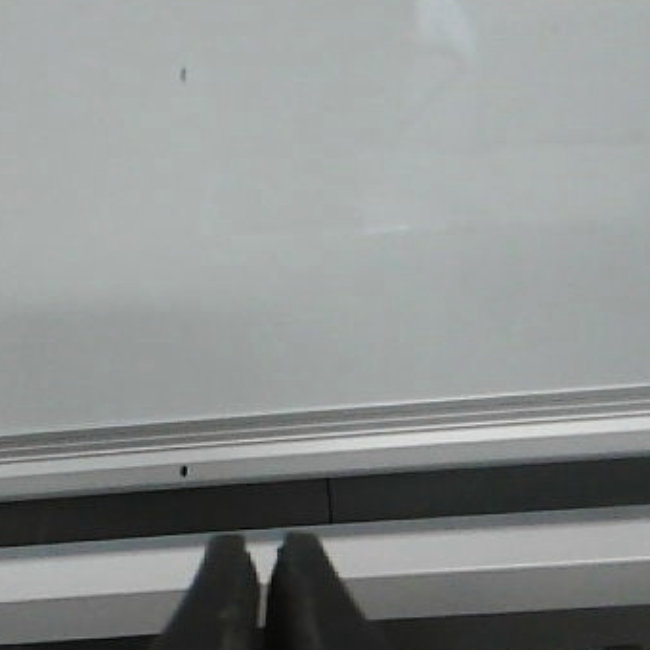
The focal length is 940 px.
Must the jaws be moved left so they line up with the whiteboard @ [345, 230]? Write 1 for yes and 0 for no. 0
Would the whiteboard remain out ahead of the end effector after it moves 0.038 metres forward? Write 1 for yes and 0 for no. 1
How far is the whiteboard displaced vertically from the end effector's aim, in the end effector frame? Up 0.025 metres
